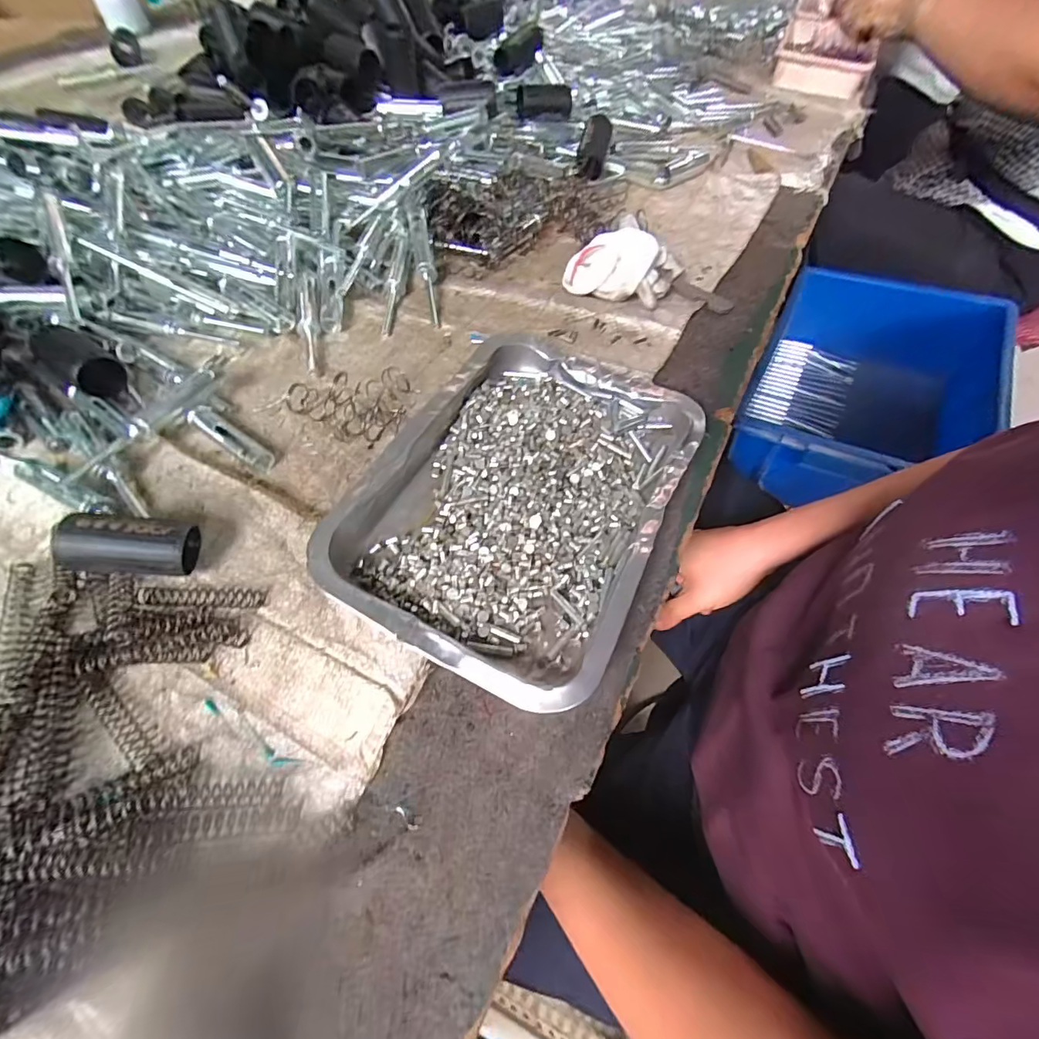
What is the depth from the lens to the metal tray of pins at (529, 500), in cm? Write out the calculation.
Edge pixels: (587, 358), (434, 663)
Actual span across the view ~ 23.2 cm
Apparent span = sqrt((587 - 434)**2 + (663 - 358)**2) = 341 px
Focal length ~ 480 px
Depth = focal length * actual span / apparent span = 480 * 23.2 / 341 = 32.7 cm
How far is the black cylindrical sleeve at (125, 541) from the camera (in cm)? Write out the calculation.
Edge pixels: (50, 539), (200, 552)
Actual span across the view ~ 8.9 cm
Apparent span = sqrt((200 - 50)**2 + (552 - 539)**2) = 151 px
Depth = focal length * actual span / apparent span = 480 * 8.9 / 151 = 28.3 cm
